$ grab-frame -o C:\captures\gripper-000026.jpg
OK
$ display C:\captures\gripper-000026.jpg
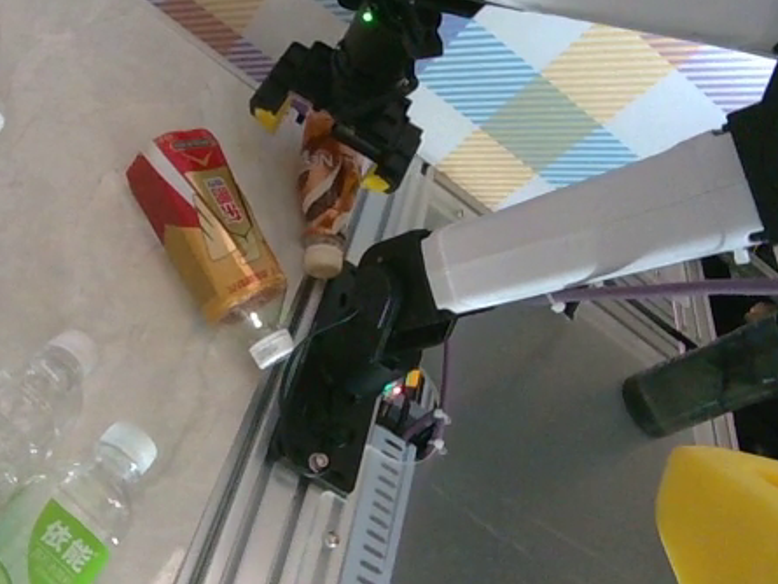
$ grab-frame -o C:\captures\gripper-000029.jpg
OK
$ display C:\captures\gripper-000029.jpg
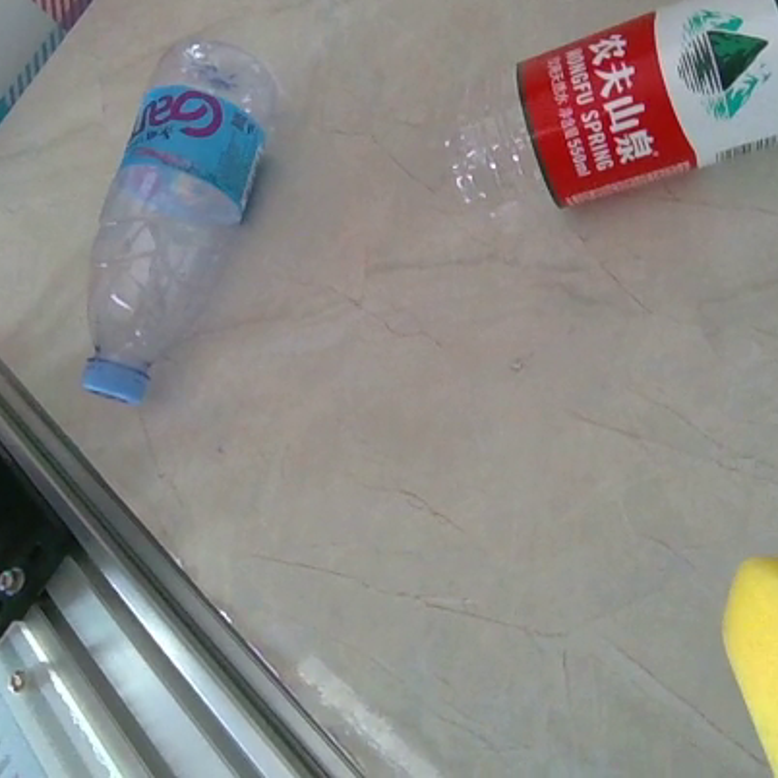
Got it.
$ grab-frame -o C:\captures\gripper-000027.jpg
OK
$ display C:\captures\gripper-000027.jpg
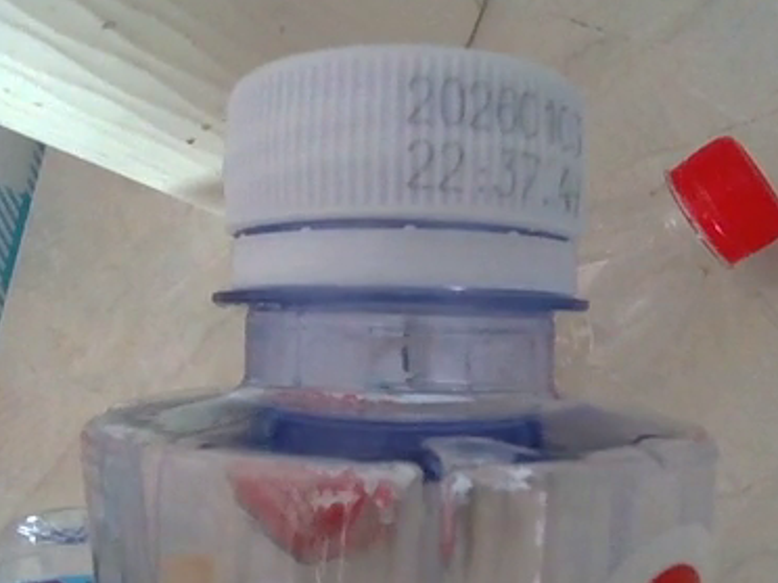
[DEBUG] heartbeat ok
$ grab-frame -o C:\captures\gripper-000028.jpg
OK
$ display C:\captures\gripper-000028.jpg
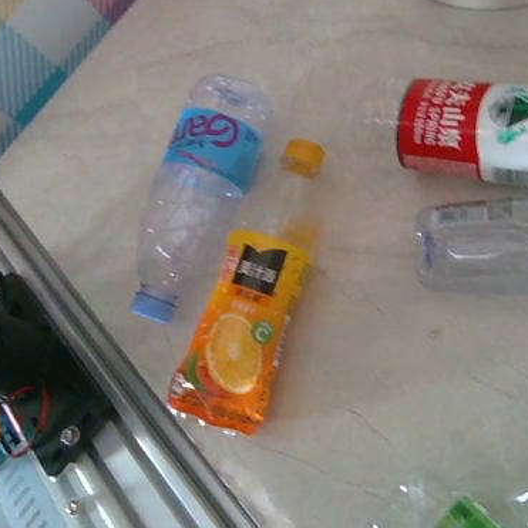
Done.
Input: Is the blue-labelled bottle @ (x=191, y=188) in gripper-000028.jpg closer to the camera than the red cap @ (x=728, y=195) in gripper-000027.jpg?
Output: No.
